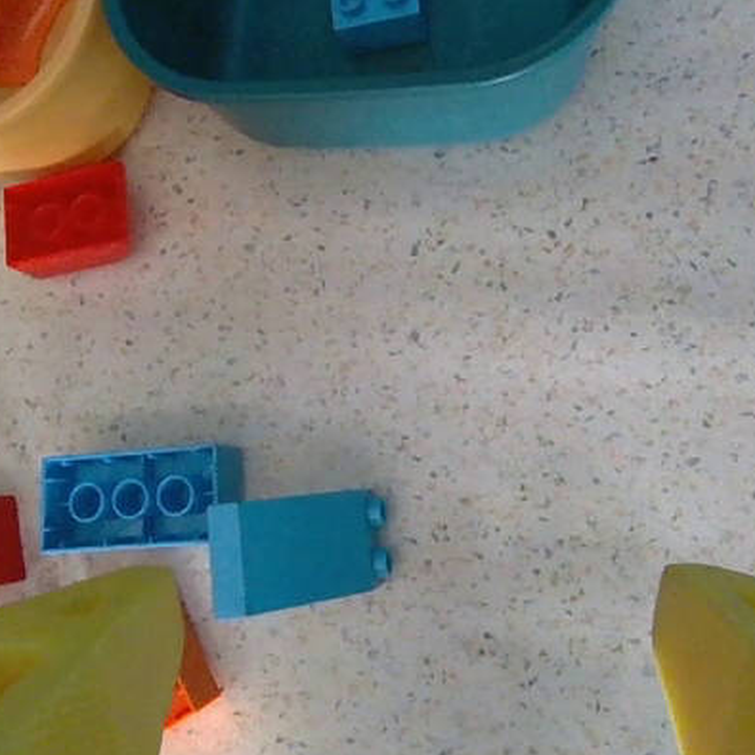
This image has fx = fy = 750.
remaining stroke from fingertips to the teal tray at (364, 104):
15.6 cm
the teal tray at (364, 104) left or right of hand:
left
